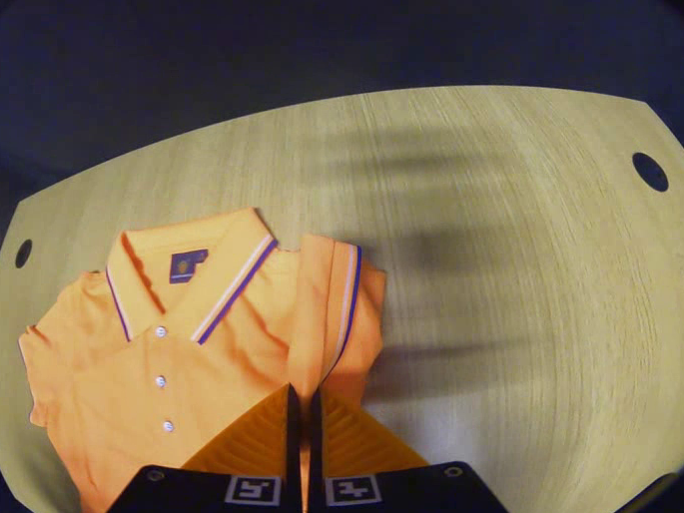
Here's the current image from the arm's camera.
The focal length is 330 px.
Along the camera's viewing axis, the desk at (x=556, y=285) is 193 mm out.
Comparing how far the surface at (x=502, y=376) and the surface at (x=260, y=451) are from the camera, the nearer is the surface at (x=260, y=451).
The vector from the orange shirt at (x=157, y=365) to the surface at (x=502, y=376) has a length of 251 mm.
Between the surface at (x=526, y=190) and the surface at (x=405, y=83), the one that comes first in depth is the surface at (x=526, y=190).
